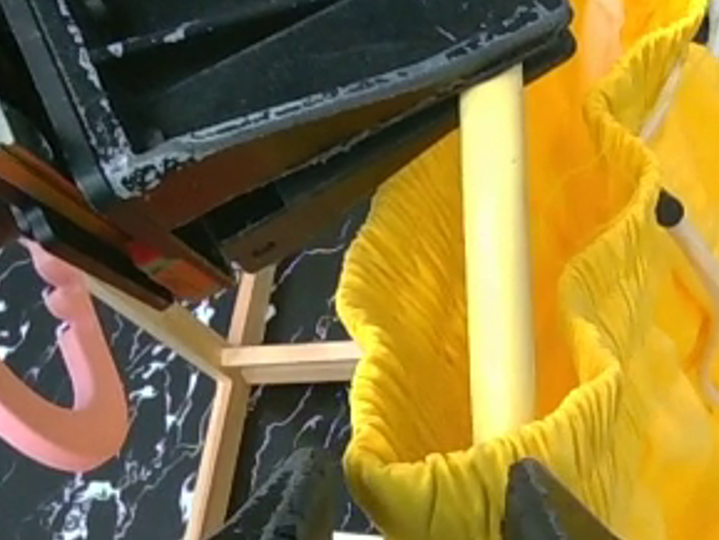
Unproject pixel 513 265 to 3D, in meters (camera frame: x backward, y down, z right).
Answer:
(-0.163, -0.001, 0.026)

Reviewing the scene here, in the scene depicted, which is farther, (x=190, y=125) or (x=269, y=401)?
(x=269, y=401)

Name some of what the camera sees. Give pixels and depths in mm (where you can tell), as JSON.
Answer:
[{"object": "hanger bar", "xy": [491, 187]}, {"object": "yellow waistband", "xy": [486, 486], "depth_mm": 141}]

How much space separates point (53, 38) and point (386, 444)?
0.08 meters

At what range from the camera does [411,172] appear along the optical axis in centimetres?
19.6

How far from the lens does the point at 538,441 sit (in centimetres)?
14.4

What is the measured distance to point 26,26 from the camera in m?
0.16

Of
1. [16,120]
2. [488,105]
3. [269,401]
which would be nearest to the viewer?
[16,120]

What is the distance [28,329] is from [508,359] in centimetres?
72.2

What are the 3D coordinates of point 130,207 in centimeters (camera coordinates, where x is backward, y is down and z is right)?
(-15.7, -0.9, -3.6)

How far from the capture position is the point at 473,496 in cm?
14.1

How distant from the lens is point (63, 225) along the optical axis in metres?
0.16

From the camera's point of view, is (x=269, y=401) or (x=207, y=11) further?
(x=269, y=401)

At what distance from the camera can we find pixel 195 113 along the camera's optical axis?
16.1 cm

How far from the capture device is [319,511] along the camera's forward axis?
129 mm

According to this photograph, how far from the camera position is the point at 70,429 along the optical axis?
24.4 cm

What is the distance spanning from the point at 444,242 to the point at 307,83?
47mm

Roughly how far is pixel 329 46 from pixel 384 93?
0.043ft
